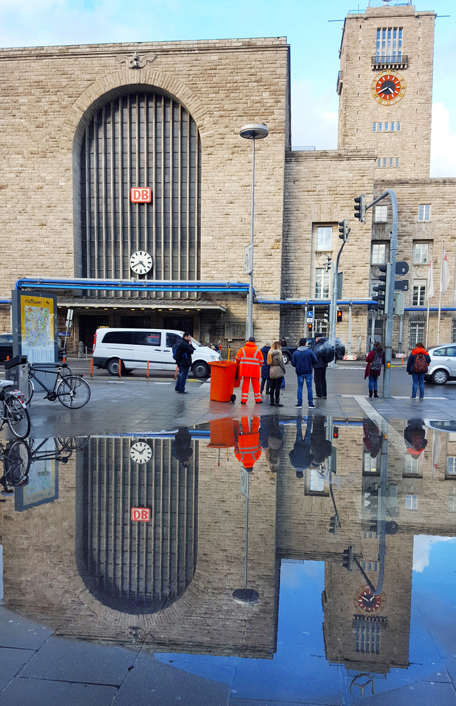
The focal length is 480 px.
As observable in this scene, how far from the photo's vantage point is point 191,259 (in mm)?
32402

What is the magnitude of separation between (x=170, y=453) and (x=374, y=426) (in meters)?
4.66

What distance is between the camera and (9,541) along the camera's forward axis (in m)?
4.43

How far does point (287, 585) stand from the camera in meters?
3.69

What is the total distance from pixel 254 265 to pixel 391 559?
28142mm

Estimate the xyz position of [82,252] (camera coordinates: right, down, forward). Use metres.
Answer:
(-10.06, -6.93, 32.93)

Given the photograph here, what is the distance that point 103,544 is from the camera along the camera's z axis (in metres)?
4.36

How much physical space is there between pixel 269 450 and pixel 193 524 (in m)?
3.04

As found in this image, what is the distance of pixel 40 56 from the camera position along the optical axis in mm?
30362

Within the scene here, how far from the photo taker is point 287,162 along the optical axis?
3205 cm

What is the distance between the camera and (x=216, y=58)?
29.7 m

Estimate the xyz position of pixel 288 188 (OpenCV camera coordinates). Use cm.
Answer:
(409, -1117, 3234)

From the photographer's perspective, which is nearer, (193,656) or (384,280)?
(193,656)

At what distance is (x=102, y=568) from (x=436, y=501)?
12.5ft

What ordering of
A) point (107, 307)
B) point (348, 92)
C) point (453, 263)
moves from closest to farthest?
point (107, 307)
point (453, 263)
point (348, 92)

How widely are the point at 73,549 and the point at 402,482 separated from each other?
13.4 feet

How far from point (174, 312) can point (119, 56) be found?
16.5 metres

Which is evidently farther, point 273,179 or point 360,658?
point 273,179

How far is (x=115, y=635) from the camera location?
120 inches

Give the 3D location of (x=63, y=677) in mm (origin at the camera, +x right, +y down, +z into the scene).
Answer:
(-906, 1794, 2636)

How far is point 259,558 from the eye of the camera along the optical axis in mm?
4111

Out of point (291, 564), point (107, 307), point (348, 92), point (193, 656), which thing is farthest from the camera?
point (348, 92)

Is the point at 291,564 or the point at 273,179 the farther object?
the point at 273,179
